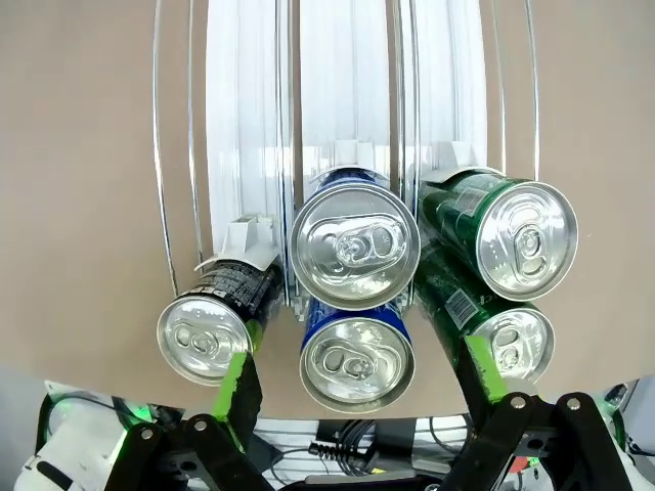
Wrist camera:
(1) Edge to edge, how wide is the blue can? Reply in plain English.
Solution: That'd be about 50 millimetres.
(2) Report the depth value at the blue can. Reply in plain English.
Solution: 140 millimetres from the camera.
